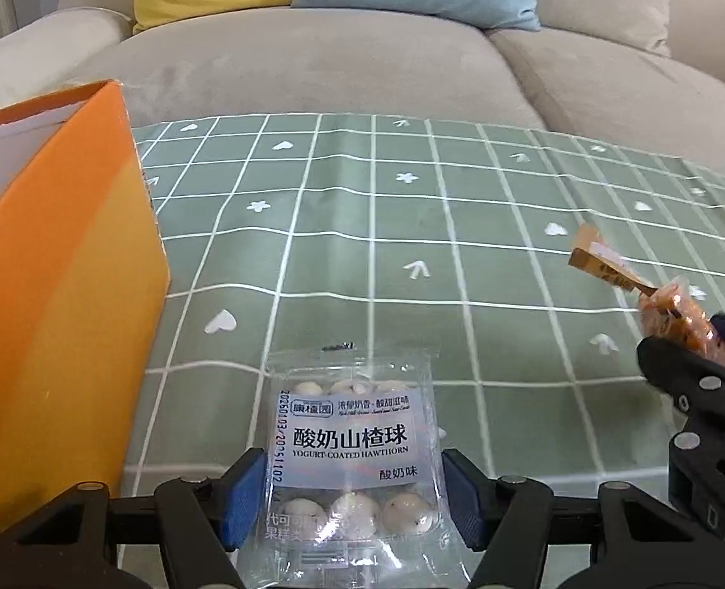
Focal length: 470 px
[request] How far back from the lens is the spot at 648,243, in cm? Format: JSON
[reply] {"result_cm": 29}
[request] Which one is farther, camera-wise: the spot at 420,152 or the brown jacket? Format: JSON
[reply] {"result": null}
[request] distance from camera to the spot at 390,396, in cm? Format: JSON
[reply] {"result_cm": 16}
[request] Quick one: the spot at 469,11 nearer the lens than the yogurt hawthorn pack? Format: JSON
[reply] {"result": false}
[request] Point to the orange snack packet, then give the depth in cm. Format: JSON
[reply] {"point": [673, 320], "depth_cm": 14}
